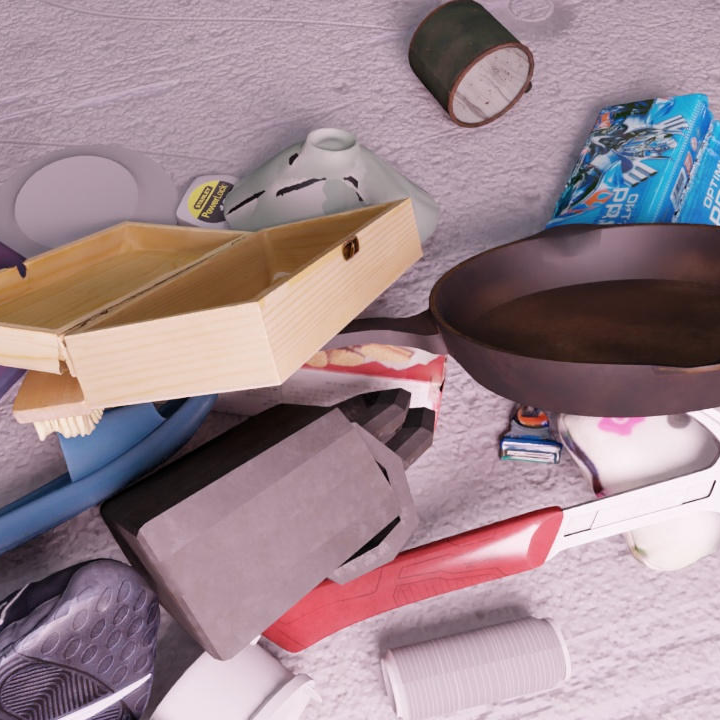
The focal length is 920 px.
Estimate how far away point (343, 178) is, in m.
0.70
